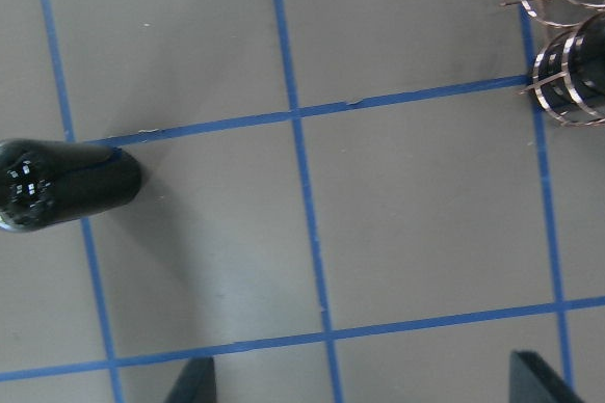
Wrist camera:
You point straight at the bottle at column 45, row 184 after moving 21.8 cm to the left and 4.2 cm up.
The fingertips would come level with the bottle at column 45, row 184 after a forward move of 20.0 cm.
